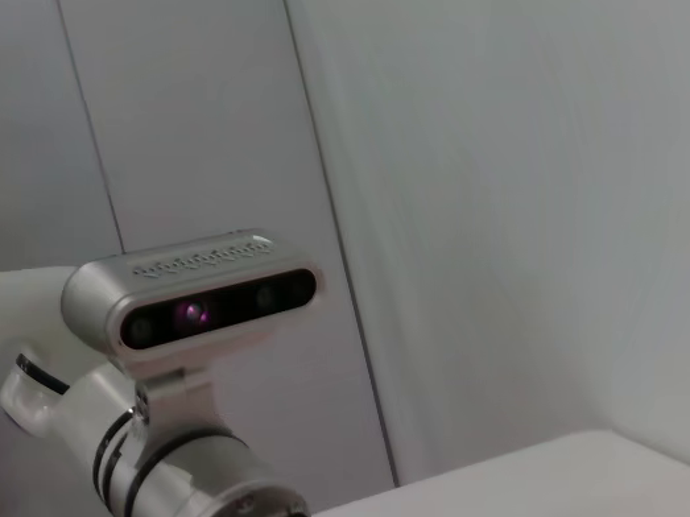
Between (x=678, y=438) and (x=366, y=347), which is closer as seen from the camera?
(x=678, y=438)

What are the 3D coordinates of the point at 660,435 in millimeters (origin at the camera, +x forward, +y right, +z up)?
(695, 274, -154)

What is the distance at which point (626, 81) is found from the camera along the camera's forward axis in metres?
0.630

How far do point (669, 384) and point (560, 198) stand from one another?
7.65 inches

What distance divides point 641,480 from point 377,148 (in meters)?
0.577

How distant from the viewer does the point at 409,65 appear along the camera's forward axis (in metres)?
0.944

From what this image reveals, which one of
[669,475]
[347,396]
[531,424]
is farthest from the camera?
[347,396]

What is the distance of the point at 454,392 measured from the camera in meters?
1.044

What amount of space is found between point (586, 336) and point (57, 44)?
0.815 m

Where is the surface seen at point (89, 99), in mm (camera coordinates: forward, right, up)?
(1141, -360, 224)

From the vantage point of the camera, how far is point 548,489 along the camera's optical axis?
0.657 metres

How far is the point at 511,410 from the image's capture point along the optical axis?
0.927 m

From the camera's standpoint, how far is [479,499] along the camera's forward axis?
67.2 cm

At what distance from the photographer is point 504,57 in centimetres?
77.7

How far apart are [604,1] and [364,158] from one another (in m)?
0.520

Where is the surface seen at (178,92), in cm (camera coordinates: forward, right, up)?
(118.0, -24.3, 24.3)

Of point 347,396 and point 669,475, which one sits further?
point 347,396

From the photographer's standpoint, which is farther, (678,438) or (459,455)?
(459,455)

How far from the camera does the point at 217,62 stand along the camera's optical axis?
1.196 meters

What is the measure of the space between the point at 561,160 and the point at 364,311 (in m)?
0.565

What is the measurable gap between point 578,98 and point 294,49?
641 millimetres

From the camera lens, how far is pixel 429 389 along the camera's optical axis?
110.5 cm

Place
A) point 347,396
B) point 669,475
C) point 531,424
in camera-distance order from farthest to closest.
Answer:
point 347,396, point 531,424, point 669,475
